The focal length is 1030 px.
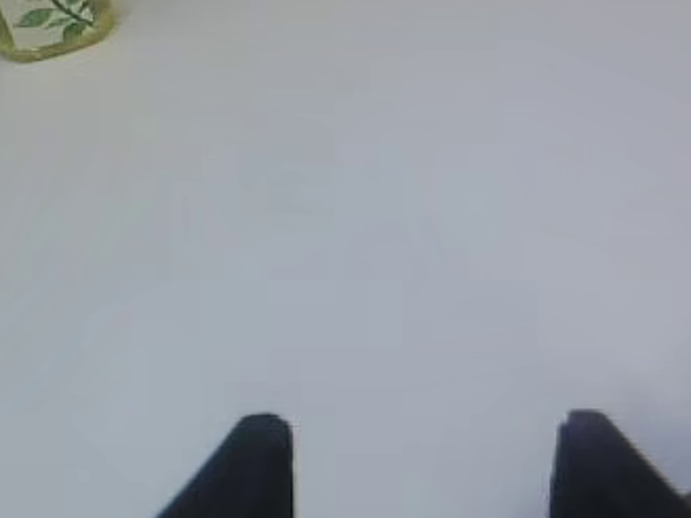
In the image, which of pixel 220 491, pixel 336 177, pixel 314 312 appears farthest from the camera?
pixel 336 177

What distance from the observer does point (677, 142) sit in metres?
0.468

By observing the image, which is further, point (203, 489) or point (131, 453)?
point (131, 453)

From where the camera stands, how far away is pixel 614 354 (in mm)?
406

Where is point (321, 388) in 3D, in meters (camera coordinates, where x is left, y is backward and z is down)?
(0.009, -0.403, 0.050)

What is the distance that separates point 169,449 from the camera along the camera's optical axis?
15.43 inches

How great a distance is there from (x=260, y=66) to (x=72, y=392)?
0.615ft

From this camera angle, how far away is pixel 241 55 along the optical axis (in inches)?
20.23

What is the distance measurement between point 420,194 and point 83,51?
19.0cm

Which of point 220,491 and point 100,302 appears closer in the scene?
point 220,491

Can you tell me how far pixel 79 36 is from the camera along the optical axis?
514mm

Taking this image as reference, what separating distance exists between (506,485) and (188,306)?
0.482 feet

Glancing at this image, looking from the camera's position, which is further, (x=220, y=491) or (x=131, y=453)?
(x=131, y=453)

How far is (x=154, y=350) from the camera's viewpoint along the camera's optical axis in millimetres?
417

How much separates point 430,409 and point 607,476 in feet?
0.978

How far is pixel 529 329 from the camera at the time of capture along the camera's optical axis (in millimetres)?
414

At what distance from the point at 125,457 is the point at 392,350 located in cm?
10.8

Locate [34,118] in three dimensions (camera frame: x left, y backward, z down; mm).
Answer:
(145, -494, -66)

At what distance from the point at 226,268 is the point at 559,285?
0.139m

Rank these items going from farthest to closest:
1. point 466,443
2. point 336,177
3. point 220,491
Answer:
point 336,177
point 466,443
point 220,491

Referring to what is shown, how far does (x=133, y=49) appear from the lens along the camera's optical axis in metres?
0.519

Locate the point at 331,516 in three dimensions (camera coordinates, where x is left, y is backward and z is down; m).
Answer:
(0.005, -0.373, 0.091)

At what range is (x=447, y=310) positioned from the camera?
42.1cm
